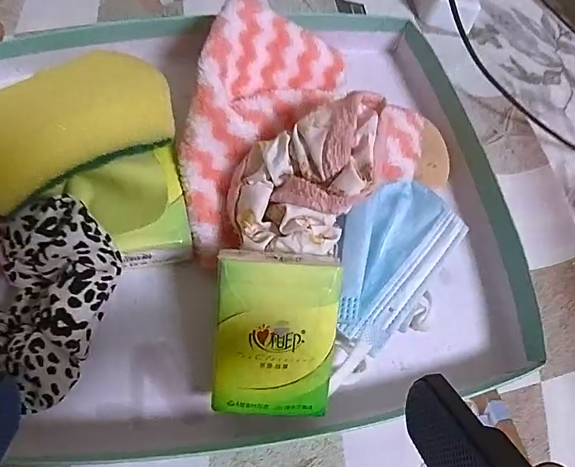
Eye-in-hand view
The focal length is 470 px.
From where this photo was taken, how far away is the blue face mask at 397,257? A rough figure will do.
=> about 21 cm
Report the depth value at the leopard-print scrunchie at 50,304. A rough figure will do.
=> about 16 cm
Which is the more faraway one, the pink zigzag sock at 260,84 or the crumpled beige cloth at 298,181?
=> the pink zigzag sock
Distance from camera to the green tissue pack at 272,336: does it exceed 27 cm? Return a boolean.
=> false
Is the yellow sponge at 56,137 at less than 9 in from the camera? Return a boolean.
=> true
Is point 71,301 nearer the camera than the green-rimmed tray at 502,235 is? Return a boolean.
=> true
